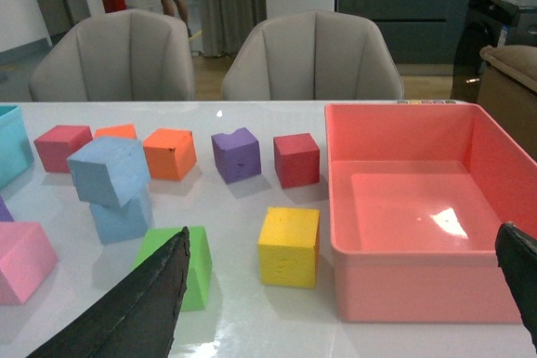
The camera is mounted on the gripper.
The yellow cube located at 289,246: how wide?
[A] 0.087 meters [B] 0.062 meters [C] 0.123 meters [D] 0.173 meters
B
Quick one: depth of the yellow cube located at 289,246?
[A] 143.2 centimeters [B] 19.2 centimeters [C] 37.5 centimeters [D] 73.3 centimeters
C
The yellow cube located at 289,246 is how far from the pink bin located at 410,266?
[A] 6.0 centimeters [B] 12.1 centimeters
B
